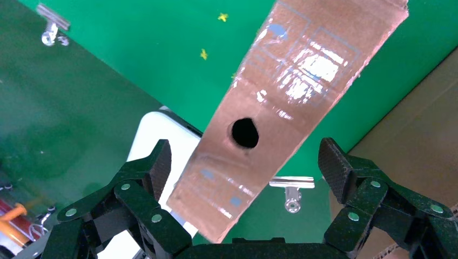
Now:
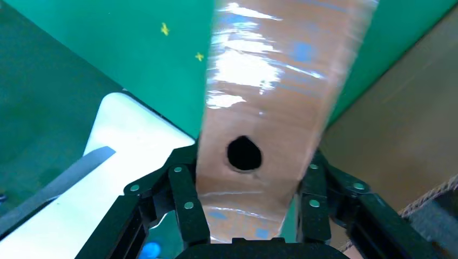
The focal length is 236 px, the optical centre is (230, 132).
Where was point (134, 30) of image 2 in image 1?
[176, 56]
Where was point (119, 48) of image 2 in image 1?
[163, 73]
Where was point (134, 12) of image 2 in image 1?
[176, 41]
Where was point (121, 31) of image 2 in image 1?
[165, 58]
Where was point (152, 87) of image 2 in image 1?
[190, 106]
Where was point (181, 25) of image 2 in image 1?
[218, 50]
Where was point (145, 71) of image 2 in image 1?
[184, 92]
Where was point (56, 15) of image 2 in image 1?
[111, 47]
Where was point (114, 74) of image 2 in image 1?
[157, 95]
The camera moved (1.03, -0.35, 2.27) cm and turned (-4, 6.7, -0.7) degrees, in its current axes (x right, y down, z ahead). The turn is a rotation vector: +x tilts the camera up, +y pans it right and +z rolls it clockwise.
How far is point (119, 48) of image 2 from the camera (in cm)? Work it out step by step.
Same point in image 1: (163, 73)
Lens distortion: small
With the camera's turn undone = (163, 73) rotated by (4, -6.7, 0.7) degrees = (131, 51)
Shift in x = 131 − 119 = 12 px
Pixels from centre = 131 − 230 = -99 px
Depth = (focal length × move right − pixels from centre × move ahead) ÷ shift = (236 × 1.03 − (-99) × 2.27) ÷ 12 = (243.08 − (-224.73)) ÷ 12 = 467.81 ÷ 12 = 39.0 cm
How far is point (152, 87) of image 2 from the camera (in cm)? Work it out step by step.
Same point in image 1: (190, 106)
Lens distortion: small
With the camera's turn undone = (190, 106) rotated by (4, -6.7, 0.7) degrees = (161, 88)
Shift in x = 161 − 152 = 9 px, too small to triangulate
Depth by eye ≈ 39.8 cm
